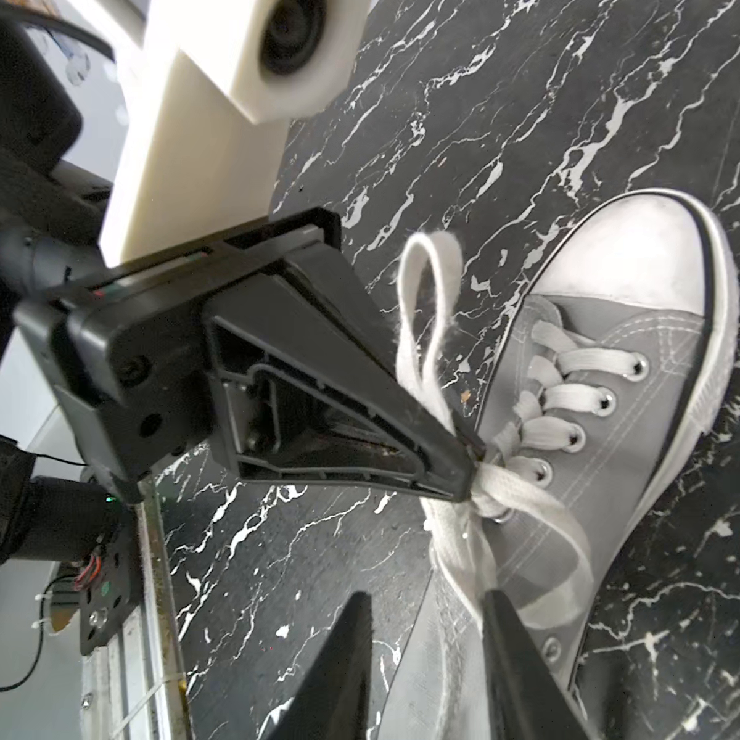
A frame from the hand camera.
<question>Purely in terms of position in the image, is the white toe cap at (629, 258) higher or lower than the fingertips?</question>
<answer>higher</answer>
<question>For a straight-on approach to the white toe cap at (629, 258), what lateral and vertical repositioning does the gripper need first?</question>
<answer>0.071 m right and 0.054 m up</answer>
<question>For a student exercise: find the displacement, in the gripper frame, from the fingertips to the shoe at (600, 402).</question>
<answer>0.054 m right, 0.016 m up and 0.063 m forward</answer>
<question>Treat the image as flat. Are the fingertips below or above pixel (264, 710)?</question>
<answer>above</answer>
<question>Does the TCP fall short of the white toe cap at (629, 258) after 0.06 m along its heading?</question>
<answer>yep</answer>
